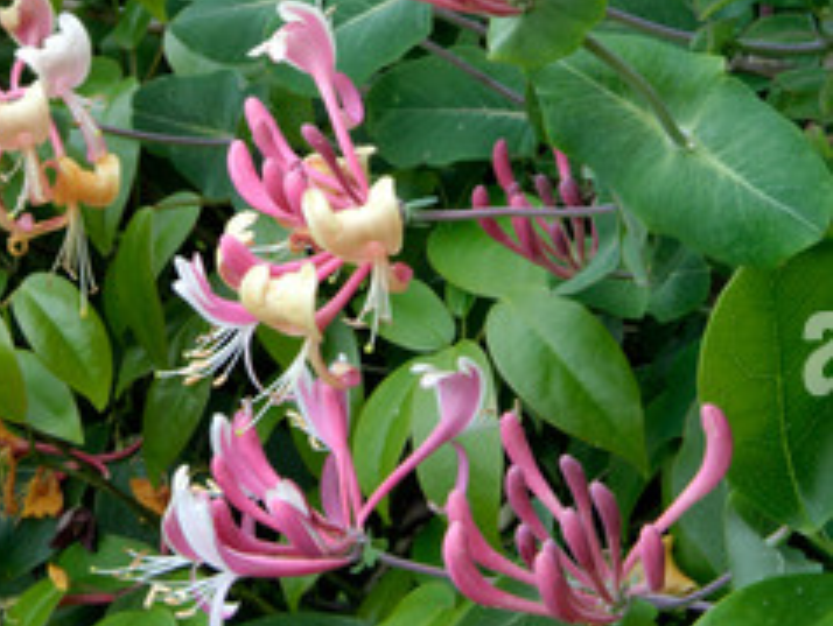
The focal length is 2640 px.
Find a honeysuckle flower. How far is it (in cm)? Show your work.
Pixel: (281, 505)
Opposite edges: (141, 585), (481, 375)
Size in pixels = sqrt((481 - 141)**2 + (585 - 375)**2) = 400 px
Physical size ~ 8.8 cm
Depth = focal length * physical size / size in pixels = 2640 * 8.8 / 400 = 58.1 cm
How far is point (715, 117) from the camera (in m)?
0.569
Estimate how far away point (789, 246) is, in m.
0.533
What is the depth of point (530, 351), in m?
0.643
